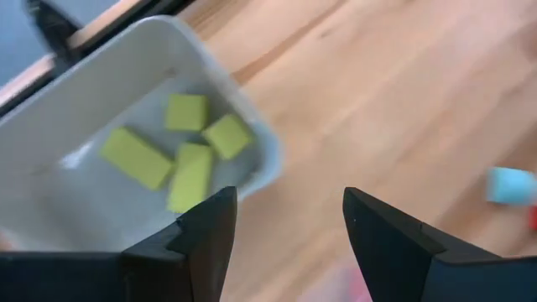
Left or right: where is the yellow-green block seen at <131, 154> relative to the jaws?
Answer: left
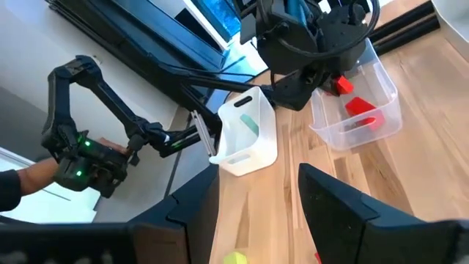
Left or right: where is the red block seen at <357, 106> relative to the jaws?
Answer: right
